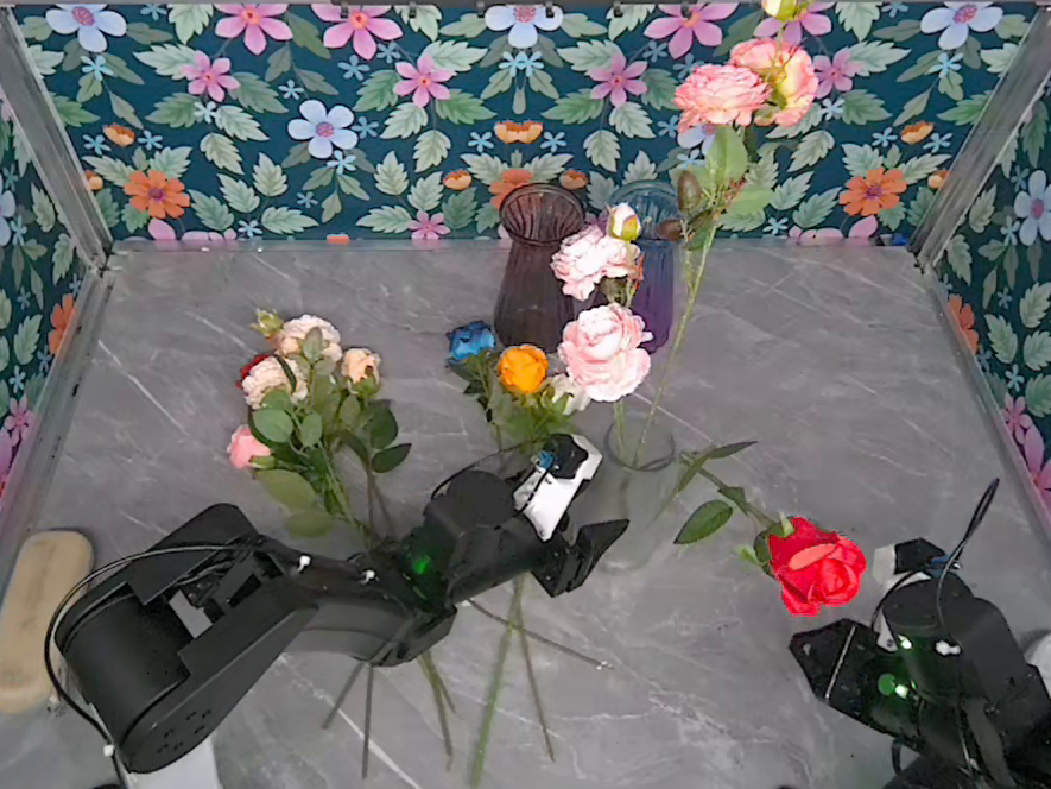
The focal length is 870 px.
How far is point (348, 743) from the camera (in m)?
0.82
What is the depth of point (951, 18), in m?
0.99
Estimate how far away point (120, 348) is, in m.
1.11
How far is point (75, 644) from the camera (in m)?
0.49
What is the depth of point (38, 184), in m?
1.13
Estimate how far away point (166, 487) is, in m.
0.99
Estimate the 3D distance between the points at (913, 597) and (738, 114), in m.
0.37
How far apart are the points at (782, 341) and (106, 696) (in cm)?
90.6
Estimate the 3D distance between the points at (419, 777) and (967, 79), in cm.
100.6
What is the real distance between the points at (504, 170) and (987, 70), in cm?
59.8
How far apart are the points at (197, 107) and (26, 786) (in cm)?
75.4
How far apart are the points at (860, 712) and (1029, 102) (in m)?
0.78
